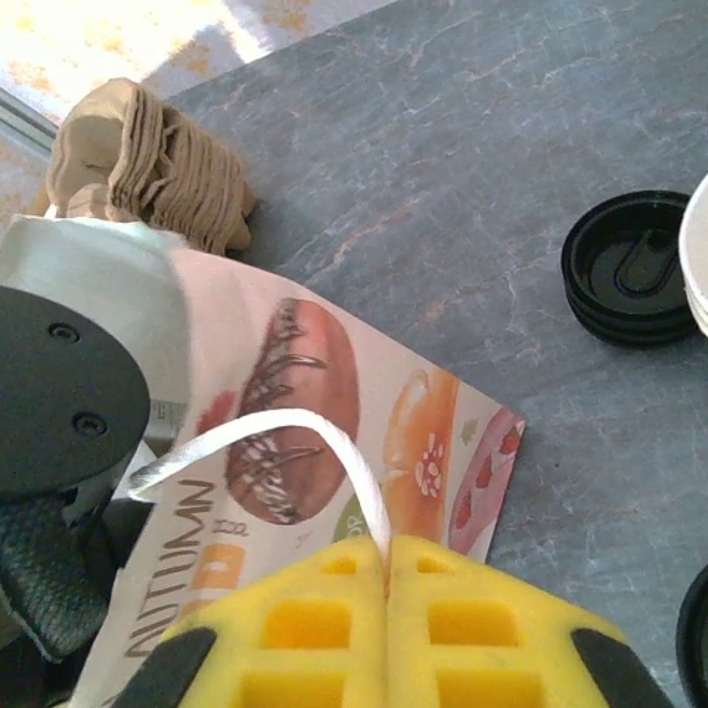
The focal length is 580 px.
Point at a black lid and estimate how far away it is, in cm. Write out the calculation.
Pixel: (626, 294)
Opposite edges: (623, 195), (631, 344)
Size in pixels = √((631 − 623)² + (344 − 195)²) = 149 px
Real size ≈ 9.0 cm
Depth = focal length × real size / size in pixels = 580 × 9.0 / 149 = 35.0 cm
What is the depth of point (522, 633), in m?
0.07
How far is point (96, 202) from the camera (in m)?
0.43
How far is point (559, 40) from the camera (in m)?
0.46
